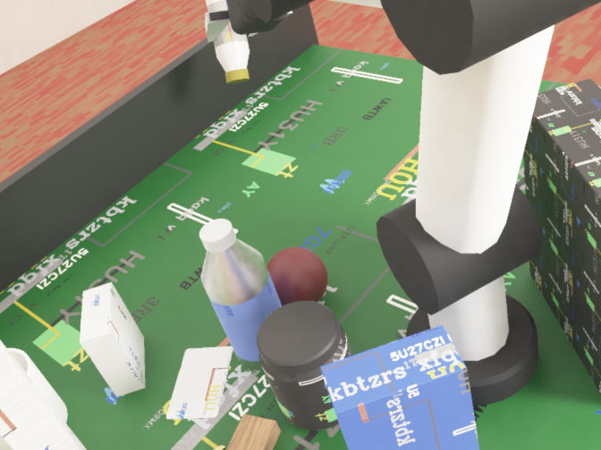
For this image, determine the depth of point (x=588, y=45). Reply in plain English.
The range from the camera to point (x=588, y=45) is 232.3 cm.
For this image, determine the depth of point (x=252, y=362). Reply in plain English.
The range from the camera to point (x=252, y=362) is 69.5 cm.
For this image, determine the depth of the ball at (x=298, y=275). Reply in plain English.
The range from the camera to the ball at (x=298, y=275) is 70.7 cm.
For this image, determine the depth of the bottle at (x=237, y=288). Reply in plain English.
The range from the camera to the bottle at (x=237, y=288) is 63.0 cm.
For this image, determine the depth of the jar at (x=300, y=360). Reply in plain English.
The range from the camera to the jar at (x=300, y=360) is 57.5 cm.
